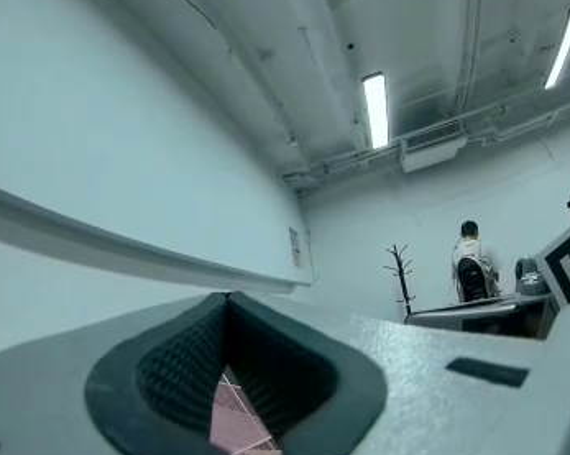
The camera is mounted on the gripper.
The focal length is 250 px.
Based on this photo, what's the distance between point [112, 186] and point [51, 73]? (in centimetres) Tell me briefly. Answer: From point [112, 186] to point [51, 73] it is 65.3 cm.
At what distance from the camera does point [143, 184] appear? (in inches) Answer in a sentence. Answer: From the viewpoint of this photo, point [143, 184] is 48.1 in away.
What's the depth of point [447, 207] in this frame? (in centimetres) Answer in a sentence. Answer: Seen from the camera, point [447, 207] lies at a depth of 404.8 cm.
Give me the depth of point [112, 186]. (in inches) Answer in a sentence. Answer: Seen from the camera, point [112, 186] lies at a depth of 39.8 in.
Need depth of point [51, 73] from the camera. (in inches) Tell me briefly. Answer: From the lens, point [51, 73] is about 26.2 in away.
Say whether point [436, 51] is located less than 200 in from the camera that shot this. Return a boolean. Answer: True
